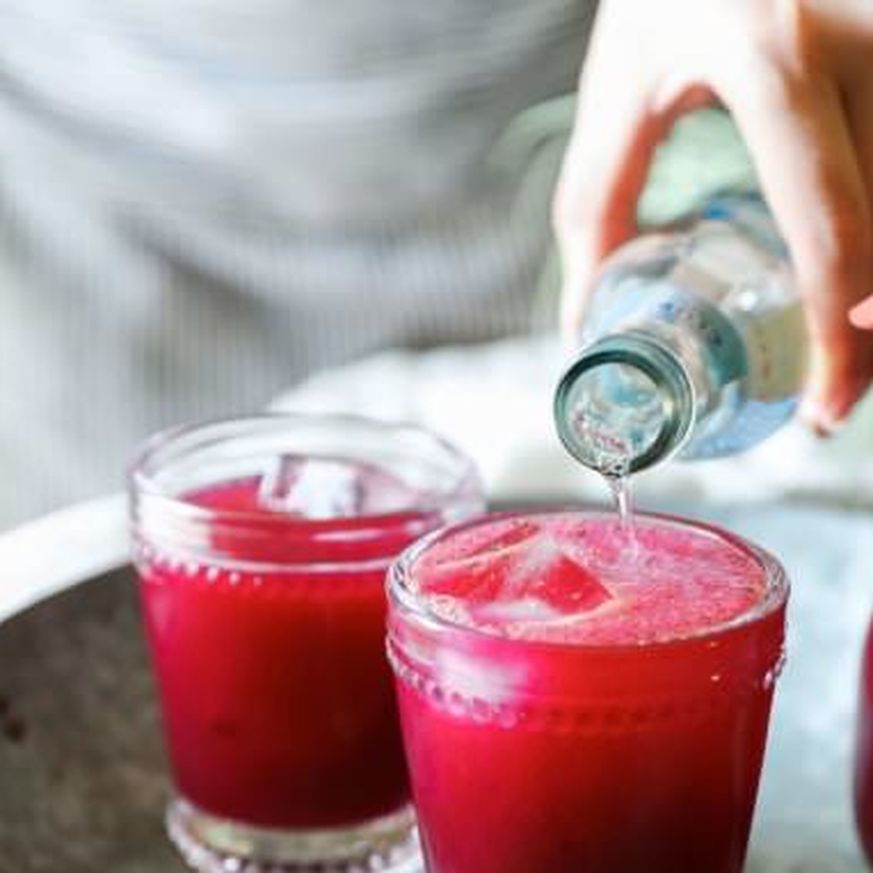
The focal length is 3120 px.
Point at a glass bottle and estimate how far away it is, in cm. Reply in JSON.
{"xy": [686, 343], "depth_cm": 68.2}
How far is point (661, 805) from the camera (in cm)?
63.4
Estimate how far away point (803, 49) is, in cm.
71.8
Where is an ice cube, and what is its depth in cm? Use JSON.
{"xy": [330, 487], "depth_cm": 73.2}
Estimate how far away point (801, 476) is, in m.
0.941
